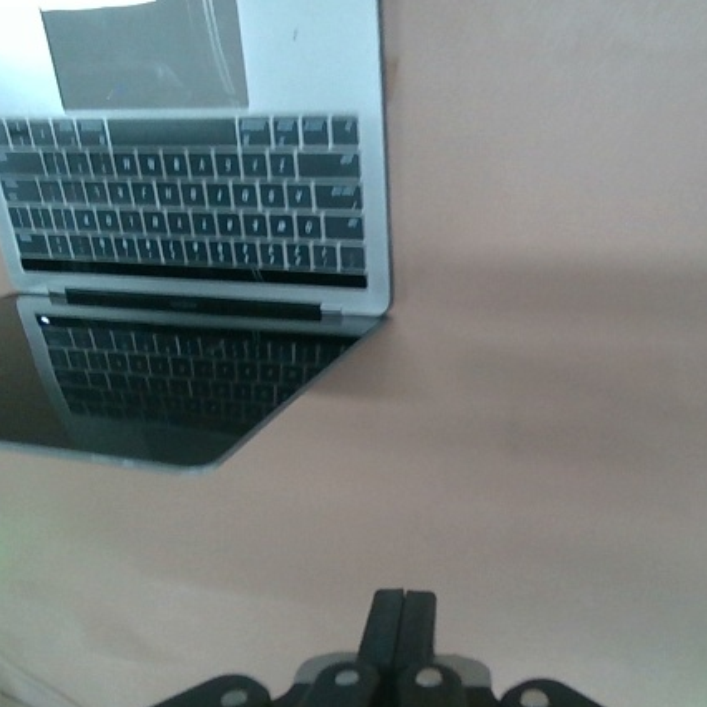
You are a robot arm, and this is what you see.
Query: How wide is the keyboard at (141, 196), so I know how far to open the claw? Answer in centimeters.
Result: 10.0
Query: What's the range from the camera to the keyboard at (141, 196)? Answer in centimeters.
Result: 42.6
